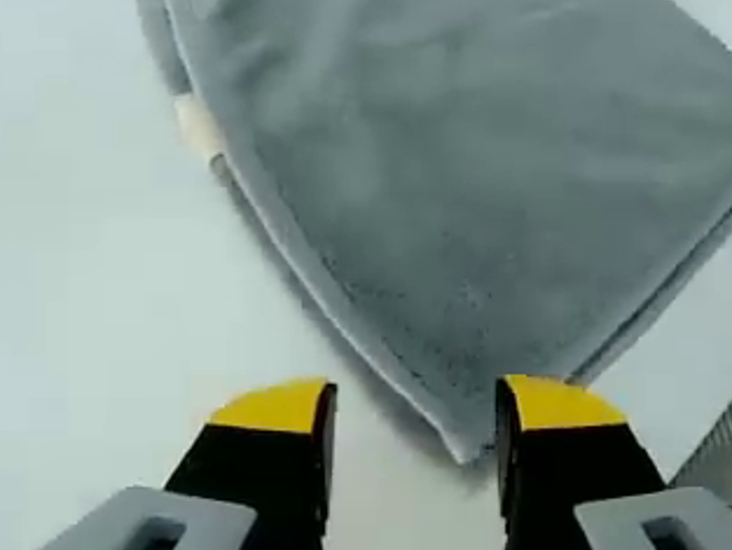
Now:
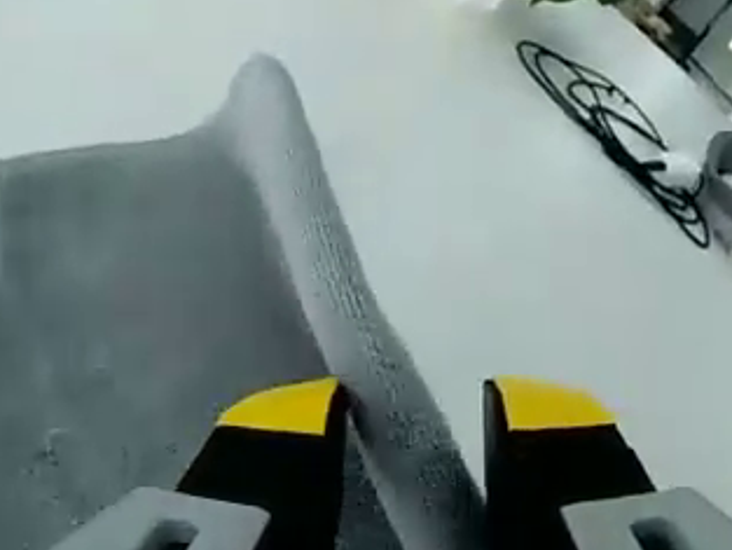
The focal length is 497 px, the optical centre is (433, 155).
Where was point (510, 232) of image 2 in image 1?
out of view
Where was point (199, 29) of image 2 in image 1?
out of view
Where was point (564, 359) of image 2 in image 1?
[675, 0]
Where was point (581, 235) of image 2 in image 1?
out of view
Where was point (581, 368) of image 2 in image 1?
[687, 6]
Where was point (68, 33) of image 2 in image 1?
out of view
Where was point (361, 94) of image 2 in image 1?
out of view
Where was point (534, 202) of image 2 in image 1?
out of view
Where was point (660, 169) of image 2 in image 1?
out of view
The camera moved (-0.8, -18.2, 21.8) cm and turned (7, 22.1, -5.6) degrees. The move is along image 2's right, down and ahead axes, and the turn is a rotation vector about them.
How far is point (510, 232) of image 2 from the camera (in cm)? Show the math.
Match in image 1: out of view, so can't triangulate
Estimated depth ≈ 29.9 cm
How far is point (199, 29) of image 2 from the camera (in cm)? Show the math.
Match in image 1: out of view, so can't triangulate
Estimated depth ≈ 27.4 cm
